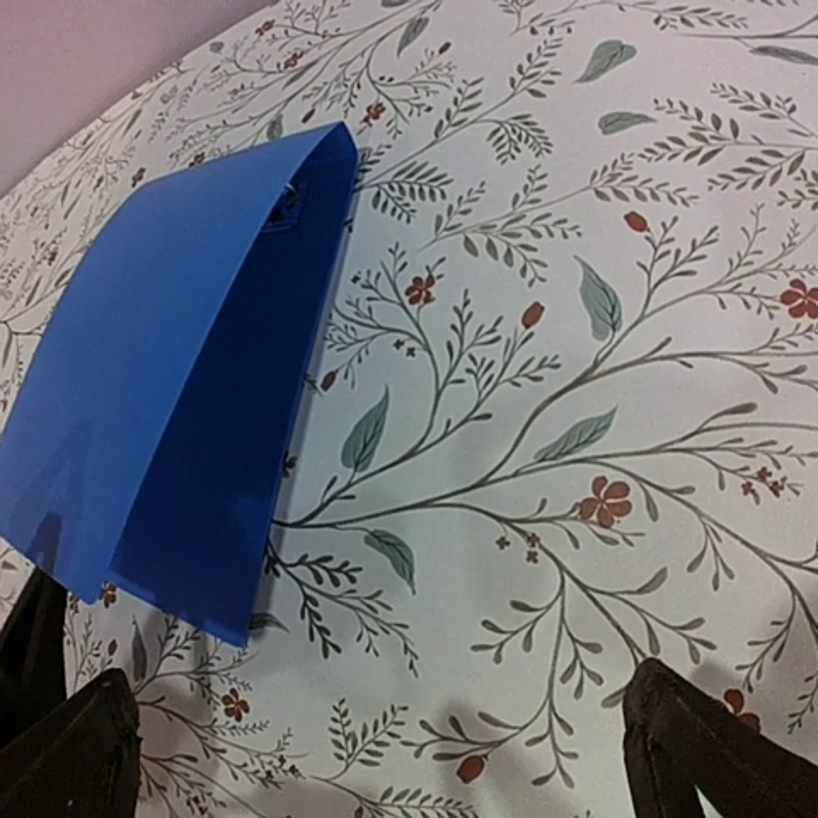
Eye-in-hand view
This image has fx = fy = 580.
1. distance from camera to the blue cover at x=135, y=476? Use cm. No need to be exact.
18 cm
2. Left or right of the claw is the blue cover at x=135, y=476?
Left
